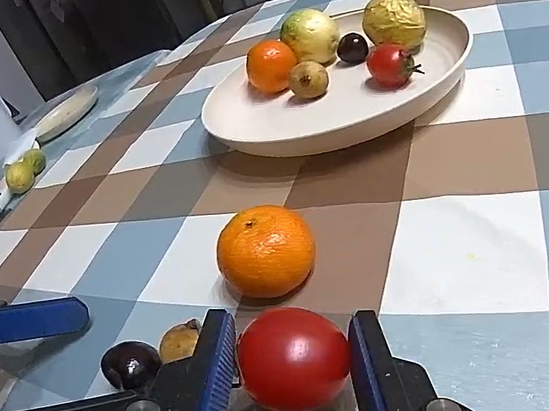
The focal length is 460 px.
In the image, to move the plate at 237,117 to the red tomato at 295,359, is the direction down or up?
Down.

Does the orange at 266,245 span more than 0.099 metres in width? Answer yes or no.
No.

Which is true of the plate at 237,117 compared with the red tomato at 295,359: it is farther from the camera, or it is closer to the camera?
Farther.

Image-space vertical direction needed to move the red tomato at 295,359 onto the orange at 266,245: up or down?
Up.

